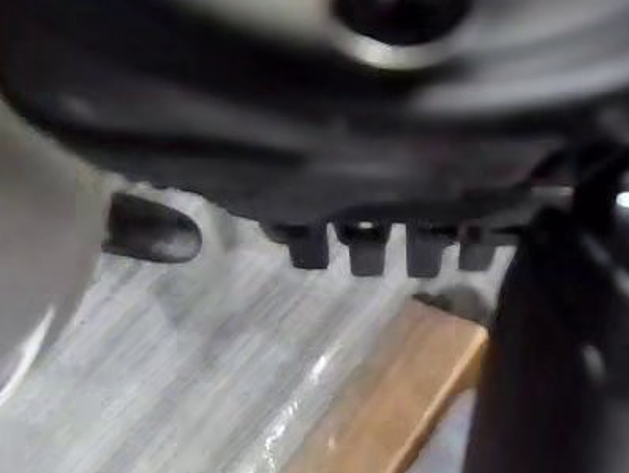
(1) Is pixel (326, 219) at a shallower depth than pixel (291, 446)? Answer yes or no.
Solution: Yes.
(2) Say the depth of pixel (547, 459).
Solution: 4.8 cm.
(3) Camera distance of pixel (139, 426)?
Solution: 65.1 cm.
